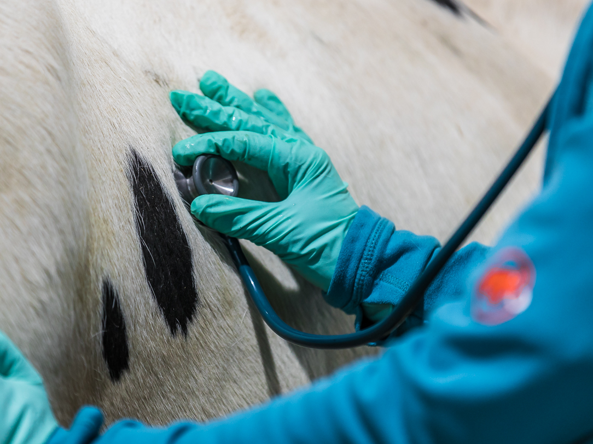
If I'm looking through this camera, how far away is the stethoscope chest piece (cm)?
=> 64.7
